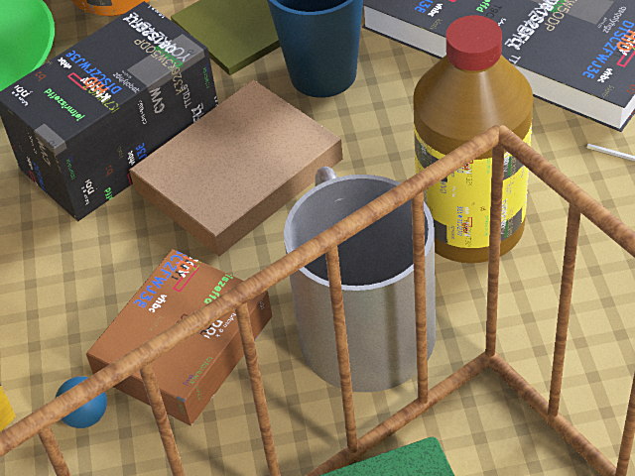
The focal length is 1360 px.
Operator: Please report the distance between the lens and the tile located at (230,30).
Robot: The camera is separated from the tile located at (230,30) by 97.3 centimetres.
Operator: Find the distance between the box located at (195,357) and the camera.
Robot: By my estimate, the box located at (195,357) is 77.1 centimetres from the camera.
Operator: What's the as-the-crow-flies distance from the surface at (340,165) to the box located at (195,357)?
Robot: The direct distance between the surface at (340,165) and the box located at (195,357) works out to 18.8 centimetres.
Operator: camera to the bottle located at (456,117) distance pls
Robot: The distance between the lens and the bottle located at (456,117) is 74.6 centimetres.
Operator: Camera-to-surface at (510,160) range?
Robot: Looking through the camera, the surface at (510,160) is about 76.9 centimetres away.
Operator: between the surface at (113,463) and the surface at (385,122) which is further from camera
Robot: When the surface at (113,463) and the surface at (385,122) are compared by camera distance, the farther is the surface at (385,122).
